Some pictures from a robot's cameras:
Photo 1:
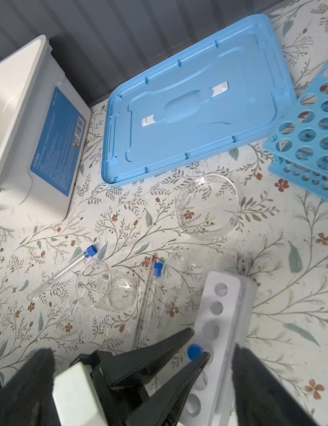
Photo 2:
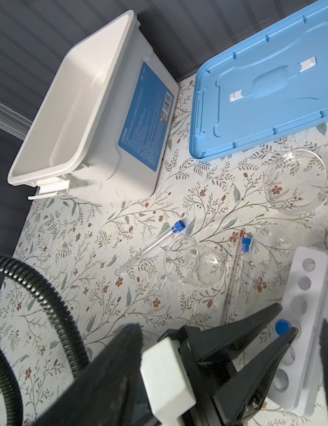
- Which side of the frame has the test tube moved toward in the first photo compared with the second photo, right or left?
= left
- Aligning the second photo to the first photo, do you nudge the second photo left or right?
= left
